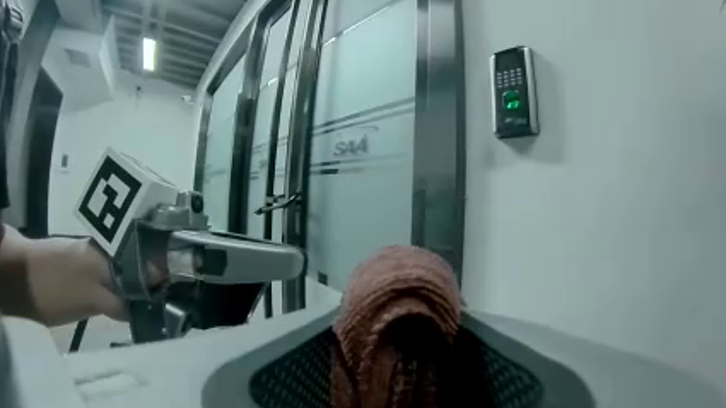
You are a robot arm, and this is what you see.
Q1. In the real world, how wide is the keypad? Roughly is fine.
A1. 3 inches

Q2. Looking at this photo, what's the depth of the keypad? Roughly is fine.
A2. 19 inches

